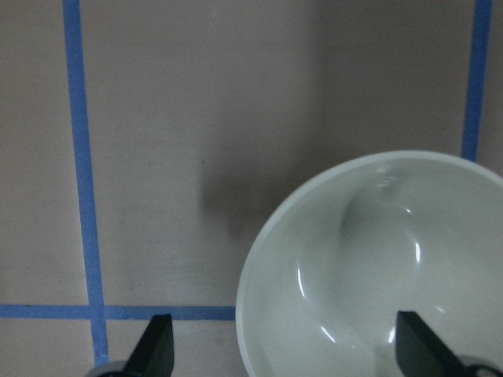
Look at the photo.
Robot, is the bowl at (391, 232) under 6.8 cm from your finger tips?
no
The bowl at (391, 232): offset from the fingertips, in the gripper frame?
right by 7.3 cm, up by 2.4 cm and forward by 7.0 cm
